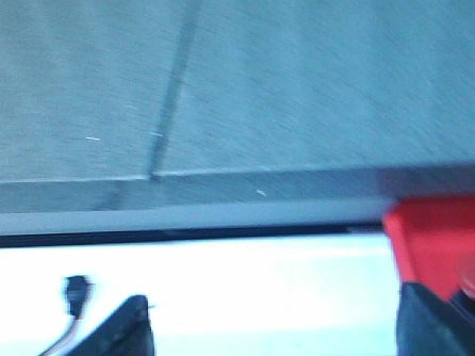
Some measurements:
What is the projected distance from the fingertips to the red tray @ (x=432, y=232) along the approach direction? Round it.
About 0.36 m
My fingers vs the red tray: how far apart, left to right? Round it.
Right by 0.15 m
